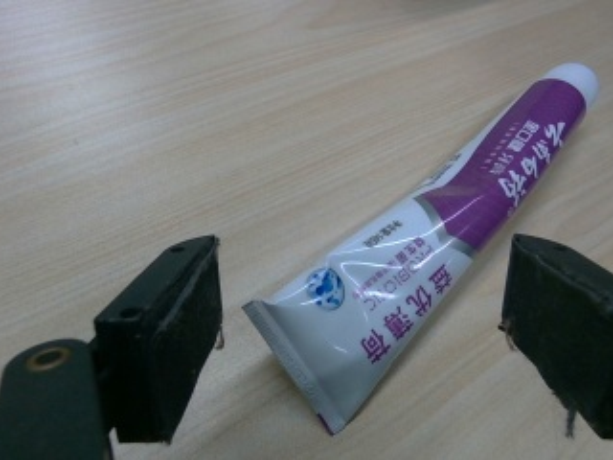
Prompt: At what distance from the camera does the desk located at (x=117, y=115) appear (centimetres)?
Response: 18.8cm

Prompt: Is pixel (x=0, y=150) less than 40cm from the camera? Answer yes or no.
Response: yes

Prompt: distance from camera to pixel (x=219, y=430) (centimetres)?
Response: 11.9cm

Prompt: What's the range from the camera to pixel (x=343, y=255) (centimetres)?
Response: 12.6cm

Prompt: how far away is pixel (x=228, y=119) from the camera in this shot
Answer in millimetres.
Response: 192mm

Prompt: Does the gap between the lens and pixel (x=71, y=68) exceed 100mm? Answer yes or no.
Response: yes

